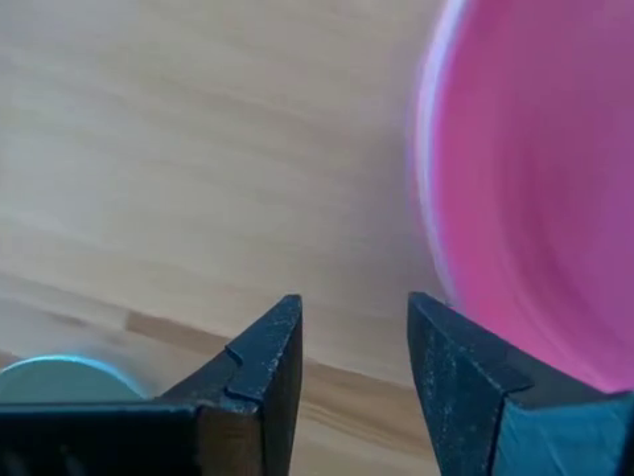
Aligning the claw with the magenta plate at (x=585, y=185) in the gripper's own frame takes 8.8 centimeters right and 2.0 centimeters up.
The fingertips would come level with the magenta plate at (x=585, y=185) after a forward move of 5.6 centimeters.
